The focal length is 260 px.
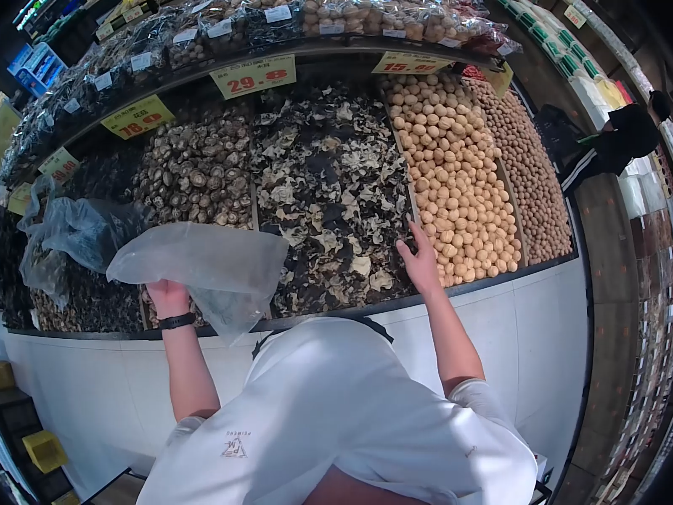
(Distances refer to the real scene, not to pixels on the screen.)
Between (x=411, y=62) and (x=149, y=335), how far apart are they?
111.6 centimetres

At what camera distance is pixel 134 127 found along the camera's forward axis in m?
0.538

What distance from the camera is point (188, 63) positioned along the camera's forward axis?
424 millimetres

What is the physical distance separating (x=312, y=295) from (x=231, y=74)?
60.8 centimetres

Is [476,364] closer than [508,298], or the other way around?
[476,364]

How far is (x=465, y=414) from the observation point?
8.71 inches

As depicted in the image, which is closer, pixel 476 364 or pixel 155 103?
pixel 476 364

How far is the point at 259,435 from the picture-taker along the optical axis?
203 mm

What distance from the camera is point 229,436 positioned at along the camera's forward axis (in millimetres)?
202

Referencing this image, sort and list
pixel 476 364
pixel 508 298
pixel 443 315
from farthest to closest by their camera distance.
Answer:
1. pixel 508 298
2. pixel 443 315
3. pixel 476 364

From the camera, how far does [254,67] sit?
0.496 m

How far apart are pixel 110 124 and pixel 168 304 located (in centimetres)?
60.5

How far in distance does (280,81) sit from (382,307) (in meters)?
0.687

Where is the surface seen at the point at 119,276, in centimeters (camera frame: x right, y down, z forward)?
(-26.6, 2.7, 23.3)

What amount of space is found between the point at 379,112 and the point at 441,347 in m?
0.688

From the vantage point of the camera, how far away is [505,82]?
1.864 feet

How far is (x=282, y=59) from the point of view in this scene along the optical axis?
1.602 feet

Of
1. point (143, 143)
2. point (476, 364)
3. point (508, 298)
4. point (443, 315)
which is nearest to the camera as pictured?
point (476, 364)

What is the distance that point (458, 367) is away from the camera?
417mm

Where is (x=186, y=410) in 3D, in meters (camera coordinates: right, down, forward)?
(-0.262, 0.278, 0.333)

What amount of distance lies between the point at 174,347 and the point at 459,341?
1.735ft

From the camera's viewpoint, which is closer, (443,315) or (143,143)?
(443,315)

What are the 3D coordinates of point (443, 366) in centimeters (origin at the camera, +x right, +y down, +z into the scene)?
(21.6, 22.5, 44.9)
